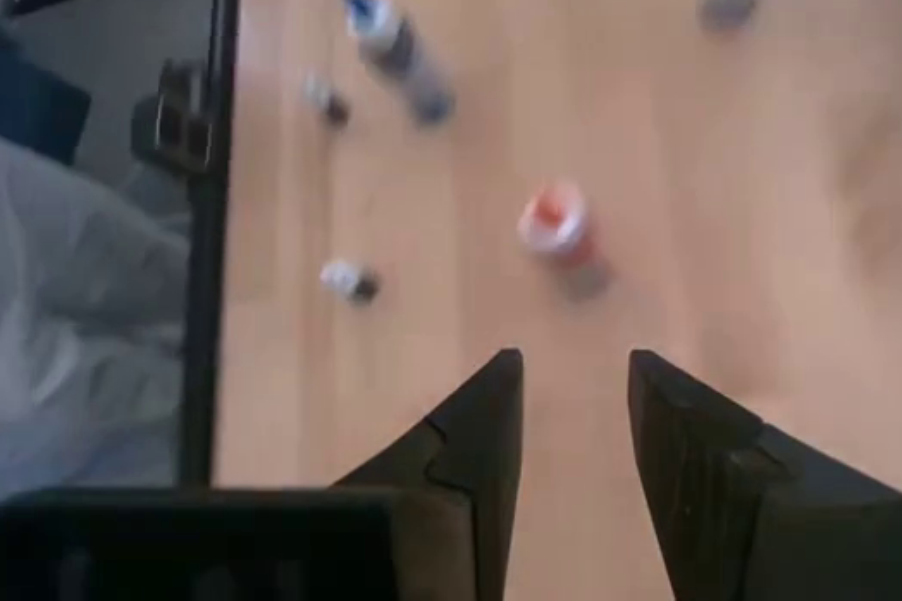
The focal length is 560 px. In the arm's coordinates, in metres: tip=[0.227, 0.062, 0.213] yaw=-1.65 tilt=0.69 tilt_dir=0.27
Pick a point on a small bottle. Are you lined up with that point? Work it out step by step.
Small bottle: pixel (383, 31)
Going straight down, the gripper lands at: (657, 430)
Error right in the picture ≈ -0.132 m
Error up in the picture ≈ 0.216 m
Picture right, in the arm's axes = (cos(yaw), sin(yaw)) = (cos(-1.65), sin(-1.65)) = (-0.079, -0.997)
Picture up, in the arm's axes = (-sin(yaw), cos(yaw)) = (0.997, -0.079)
Move = error right × picture right + error up × picture up = -0.132 × (-0.079, -0.997) + 0.216 × (0.997, -0.079) = (0.226, 0.115) m
New position = tip + move = (0.227, 0.062) + (0.226, 0.115) = (0.453, 0.177) m
Distance to move = √(0.226² + 0.115²) = 0.254 m
Lined up (within 0.02 m)? 0.254 ≥ 0.02, so no
